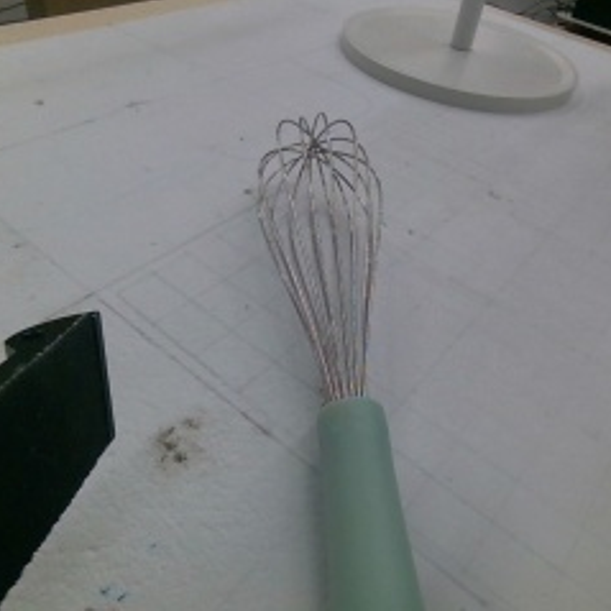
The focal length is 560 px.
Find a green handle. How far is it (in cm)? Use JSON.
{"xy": [369, 561], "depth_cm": 14.4}
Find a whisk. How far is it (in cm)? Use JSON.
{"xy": [318, 193], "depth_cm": 31.1}
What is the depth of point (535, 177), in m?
0.359
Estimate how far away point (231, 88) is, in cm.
39.7
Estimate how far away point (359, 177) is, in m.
0.326
